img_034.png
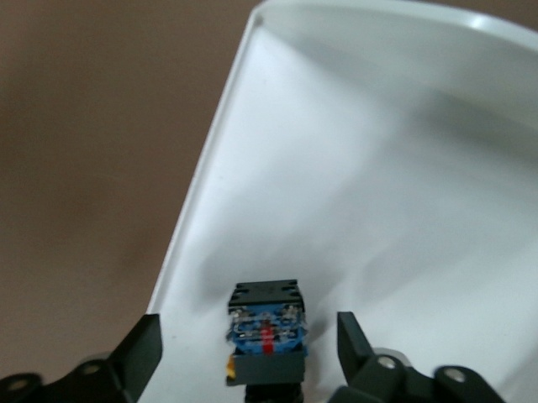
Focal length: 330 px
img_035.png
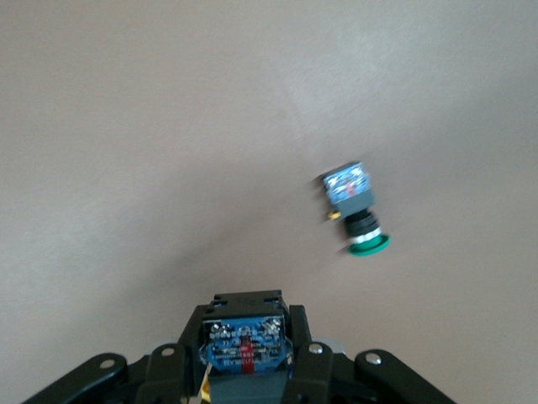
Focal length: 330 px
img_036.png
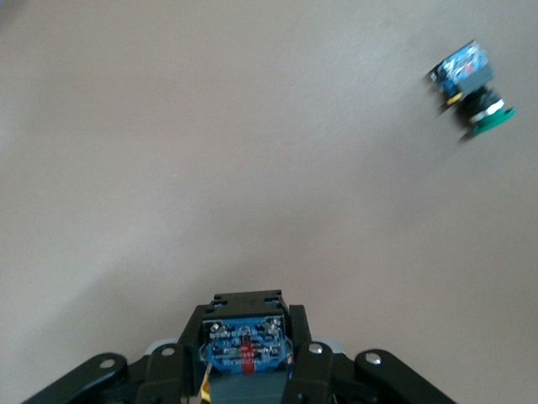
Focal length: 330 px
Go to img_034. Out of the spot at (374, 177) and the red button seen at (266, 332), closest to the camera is the red button seen at (266, 332).
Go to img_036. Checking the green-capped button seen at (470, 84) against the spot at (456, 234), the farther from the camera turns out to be the spot at (456, 234).
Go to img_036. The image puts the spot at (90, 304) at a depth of three hundred seventy-five millimetres.
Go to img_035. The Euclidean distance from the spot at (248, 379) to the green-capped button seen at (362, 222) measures one hundred eighty-two millimetres.
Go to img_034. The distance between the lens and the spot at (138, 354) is one hundred twenty-four millimetres.
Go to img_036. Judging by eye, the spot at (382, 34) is three hundred sixteen millimetres from the camera.
